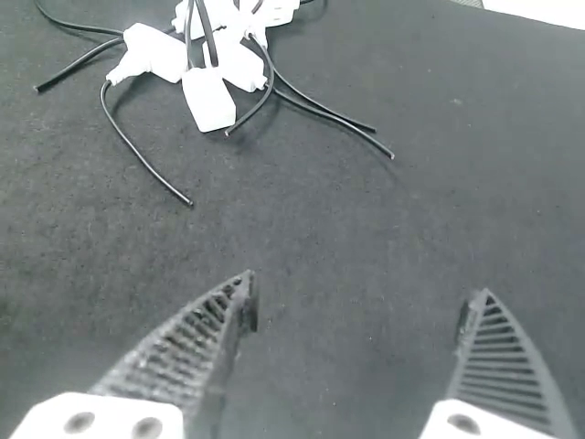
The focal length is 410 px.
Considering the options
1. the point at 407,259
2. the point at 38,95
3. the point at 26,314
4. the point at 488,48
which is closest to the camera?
the point at 26,314

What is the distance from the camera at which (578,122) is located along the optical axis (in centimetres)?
35.7

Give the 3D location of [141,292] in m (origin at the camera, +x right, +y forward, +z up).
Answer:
(-0.088, 0.252, -0.047)

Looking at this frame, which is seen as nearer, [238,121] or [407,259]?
[407,259]

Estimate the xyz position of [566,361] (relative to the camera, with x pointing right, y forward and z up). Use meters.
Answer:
(0.173, 0.257, -0.092)

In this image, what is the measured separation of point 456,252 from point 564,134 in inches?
6.32

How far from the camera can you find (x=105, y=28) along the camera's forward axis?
1.140 ft

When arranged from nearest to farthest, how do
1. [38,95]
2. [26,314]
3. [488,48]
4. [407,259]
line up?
[26,314] < [407,259] < [38,95] < [488,48]

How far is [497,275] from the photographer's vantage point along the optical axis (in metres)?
0.280

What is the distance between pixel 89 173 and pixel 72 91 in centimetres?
7.8

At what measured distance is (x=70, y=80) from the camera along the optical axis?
322mm

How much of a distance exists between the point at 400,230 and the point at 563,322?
11.8 cm

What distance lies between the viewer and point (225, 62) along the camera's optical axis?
1.091ft

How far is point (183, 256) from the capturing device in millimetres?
265

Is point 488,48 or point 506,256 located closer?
point 506,256

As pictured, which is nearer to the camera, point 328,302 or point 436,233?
point 328,302

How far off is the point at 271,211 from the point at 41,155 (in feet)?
0.539

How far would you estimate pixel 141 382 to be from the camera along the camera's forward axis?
0.278 ft

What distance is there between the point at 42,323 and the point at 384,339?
0.656 feet

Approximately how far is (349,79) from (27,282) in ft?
0.914

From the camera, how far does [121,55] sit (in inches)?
13.38

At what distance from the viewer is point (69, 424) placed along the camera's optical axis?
7.3cm

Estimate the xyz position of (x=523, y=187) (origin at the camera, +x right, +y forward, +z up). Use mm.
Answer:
(180, 318, 20)
